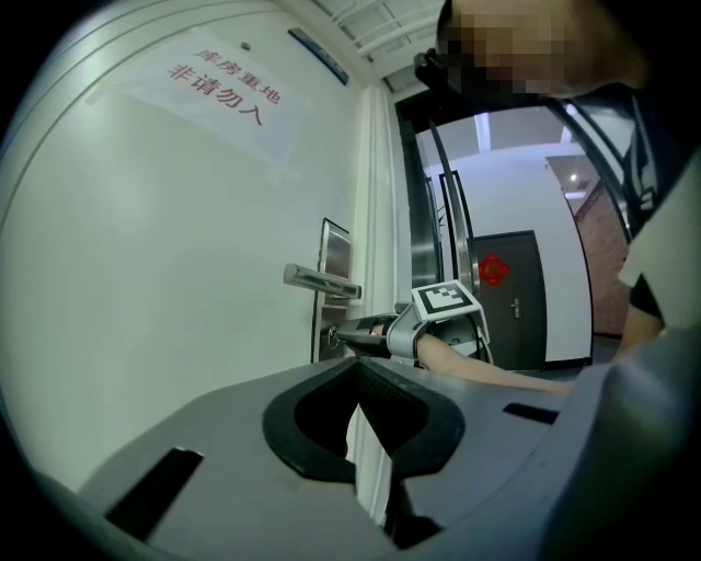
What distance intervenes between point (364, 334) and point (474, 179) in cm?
470.8

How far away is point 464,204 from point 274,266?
74.66 inches

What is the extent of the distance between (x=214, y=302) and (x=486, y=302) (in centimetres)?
448.7

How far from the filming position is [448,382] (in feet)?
0.221

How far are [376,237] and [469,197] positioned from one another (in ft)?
14.287

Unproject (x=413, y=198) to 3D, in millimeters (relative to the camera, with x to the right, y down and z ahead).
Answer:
(297, -398, 742)

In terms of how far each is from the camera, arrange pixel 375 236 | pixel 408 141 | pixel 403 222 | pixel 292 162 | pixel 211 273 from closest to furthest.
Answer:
pixel 211 273 < pixel 292 162 < pixel 375 236 < pixel 403 222 < pixel 408 141

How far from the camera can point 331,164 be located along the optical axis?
0.309 metres

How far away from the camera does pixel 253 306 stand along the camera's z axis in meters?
0.183

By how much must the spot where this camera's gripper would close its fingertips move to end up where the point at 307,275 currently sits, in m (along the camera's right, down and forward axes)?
(-0.056, -0.057, 0.059)

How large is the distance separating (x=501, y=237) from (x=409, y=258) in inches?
165.94

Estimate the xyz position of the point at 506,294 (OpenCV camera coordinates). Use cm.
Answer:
(346.3, 33.9, 293.2)

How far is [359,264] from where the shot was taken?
0.330 meters

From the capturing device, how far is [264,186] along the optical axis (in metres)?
0.197

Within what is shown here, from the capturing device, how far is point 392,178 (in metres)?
0.442

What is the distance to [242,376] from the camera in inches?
6.27

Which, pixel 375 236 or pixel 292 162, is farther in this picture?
pixel 375 236

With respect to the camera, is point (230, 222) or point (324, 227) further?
point (324, 227)

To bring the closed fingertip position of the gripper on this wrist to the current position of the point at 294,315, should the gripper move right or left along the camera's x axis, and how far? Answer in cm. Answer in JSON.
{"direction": "left", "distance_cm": 9.3}

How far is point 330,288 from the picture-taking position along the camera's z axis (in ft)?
0.652

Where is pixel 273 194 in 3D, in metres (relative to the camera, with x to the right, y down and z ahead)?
(-0.114, -0.122, 0.208)

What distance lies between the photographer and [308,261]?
0.834ft

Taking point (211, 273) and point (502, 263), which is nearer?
point (211, 273)

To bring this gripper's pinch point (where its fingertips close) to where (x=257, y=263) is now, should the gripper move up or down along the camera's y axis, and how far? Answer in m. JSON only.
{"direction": "up", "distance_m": 0.073}

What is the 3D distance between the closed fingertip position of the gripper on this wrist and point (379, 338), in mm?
82

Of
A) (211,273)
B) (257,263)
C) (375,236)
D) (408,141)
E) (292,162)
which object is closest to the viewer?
(211,273)
